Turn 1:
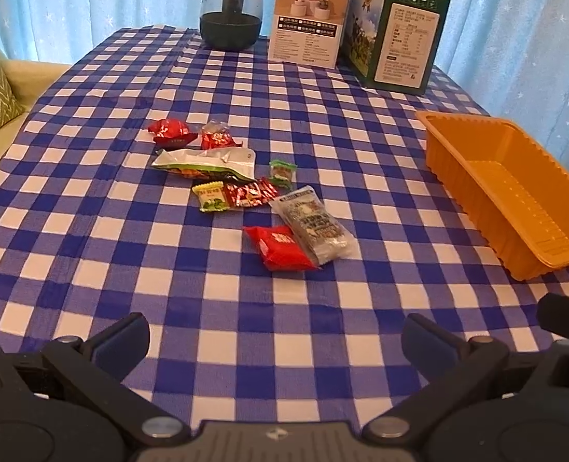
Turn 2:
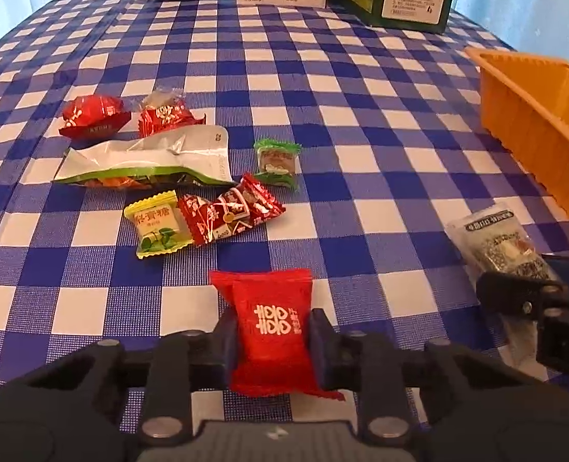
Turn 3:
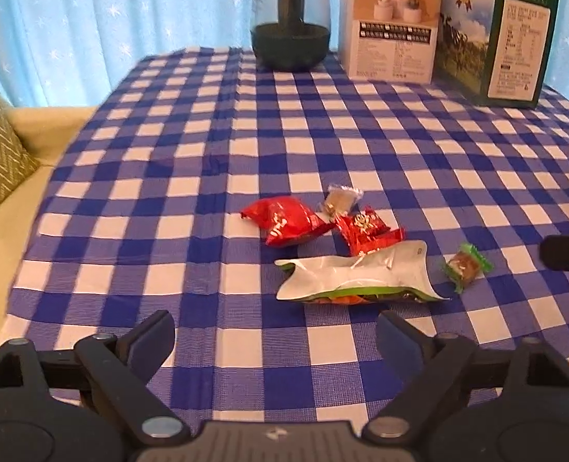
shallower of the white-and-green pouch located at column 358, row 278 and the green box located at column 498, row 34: The white-and-green pouch
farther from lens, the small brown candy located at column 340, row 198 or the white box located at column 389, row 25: The white box
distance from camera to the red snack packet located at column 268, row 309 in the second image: 144 millimeters
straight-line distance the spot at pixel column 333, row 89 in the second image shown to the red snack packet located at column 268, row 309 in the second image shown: 249 millimeters
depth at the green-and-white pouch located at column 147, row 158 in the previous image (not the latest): 217 millimeters
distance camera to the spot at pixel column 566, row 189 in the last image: 354 millimeters
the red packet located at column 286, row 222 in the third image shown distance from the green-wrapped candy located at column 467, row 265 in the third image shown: 136 millimeters
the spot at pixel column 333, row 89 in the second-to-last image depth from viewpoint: 330 millimeters
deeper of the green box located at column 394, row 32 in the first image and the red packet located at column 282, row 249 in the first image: The green box
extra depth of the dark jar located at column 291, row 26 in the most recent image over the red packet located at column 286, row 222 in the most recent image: 271 millimeters
